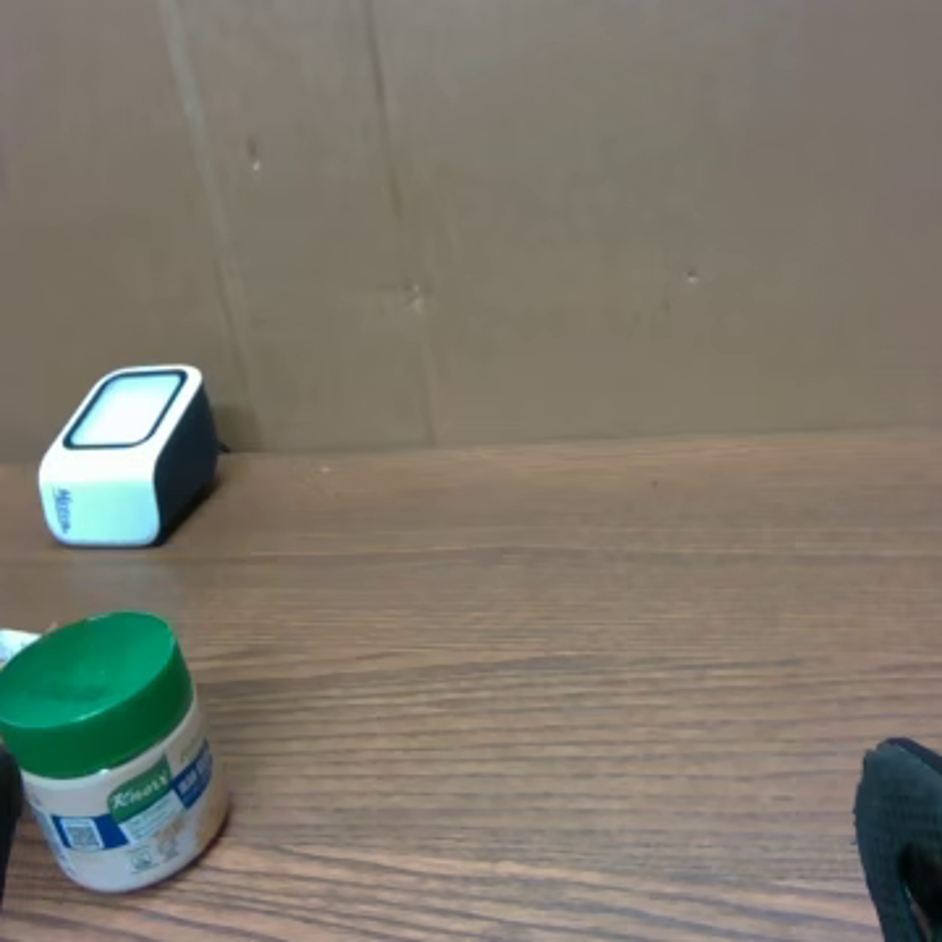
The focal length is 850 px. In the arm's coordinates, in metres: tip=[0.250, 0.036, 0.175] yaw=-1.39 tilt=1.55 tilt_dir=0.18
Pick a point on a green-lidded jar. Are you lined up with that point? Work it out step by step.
Green-lidded jar: pixel (100, 747)
Where the gripper would land if it went straight down: below the picture
Error right in the picture ~ -0.136 m
Error up in the picture ~ 0.145 m
Picture right, in the arm's axes = (cos(yaw), sin(yaw)) = (cos(-1.39), sin(-1.39)) = (0.180, -0.984)
Picture up, in the arm's axes = (-sin(yaw), cos(yaw)) = (0.984, 0.180)
Move = error right * picture right + error up * picture up = -0.136 * (0.180, -0.984) + 0.145 * (0.984, 0.180) = (0.118, 0.160) m
Target = tip + move = (0.250, 0.036) + (0.118, 0.160) = (0.368, 0.196) m
Distance to move = sqrt(0.118**2 + 0.160**2) = 0.199 m
Lined up (within 0.02 m)? 0.199 >= 0.02, so no
